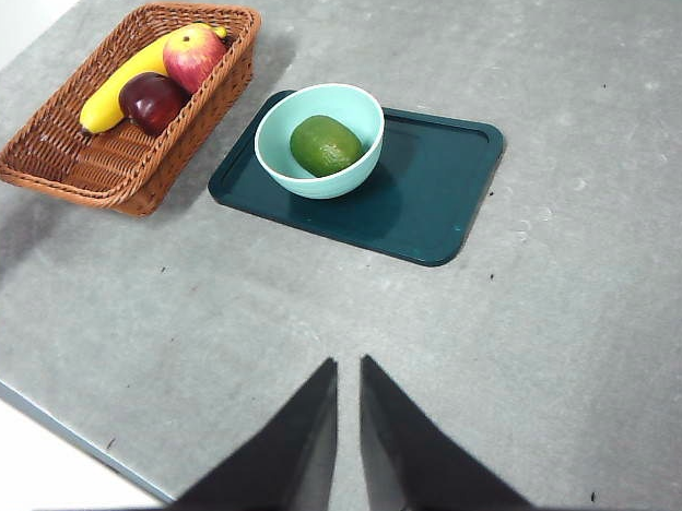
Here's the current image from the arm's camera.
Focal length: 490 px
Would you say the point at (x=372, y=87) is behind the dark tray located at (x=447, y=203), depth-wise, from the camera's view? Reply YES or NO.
YES
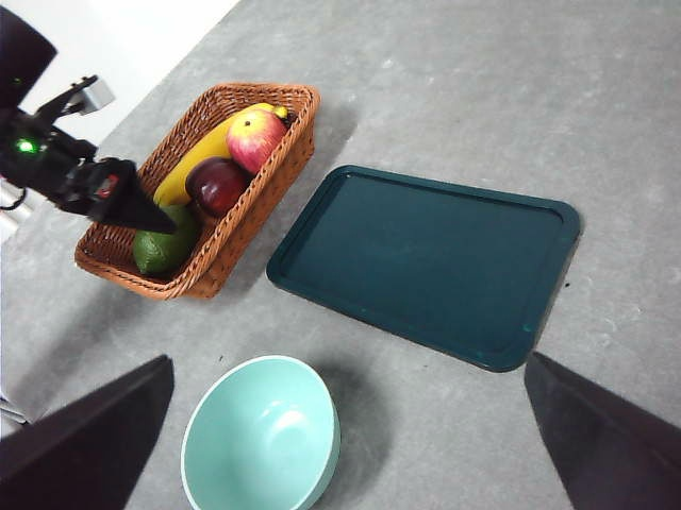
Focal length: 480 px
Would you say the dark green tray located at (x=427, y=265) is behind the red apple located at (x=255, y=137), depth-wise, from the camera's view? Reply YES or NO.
NO
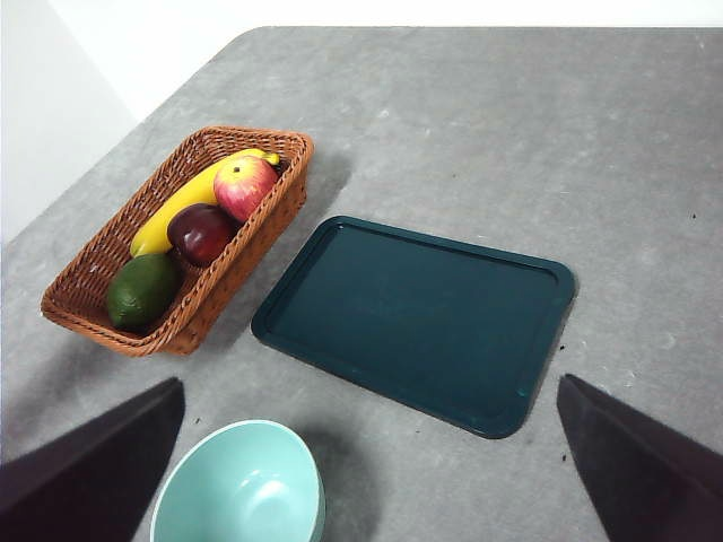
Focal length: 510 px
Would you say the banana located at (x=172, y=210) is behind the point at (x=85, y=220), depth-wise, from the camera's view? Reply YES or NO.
NO
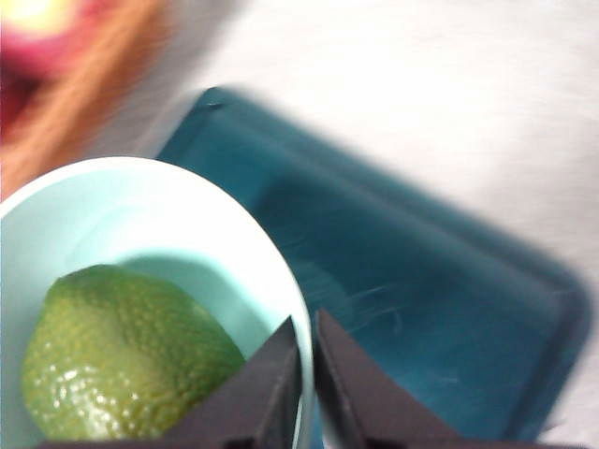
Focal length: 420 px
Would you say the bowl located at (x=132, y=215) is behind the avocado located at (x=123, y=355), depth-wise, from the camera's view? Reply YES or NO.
YES
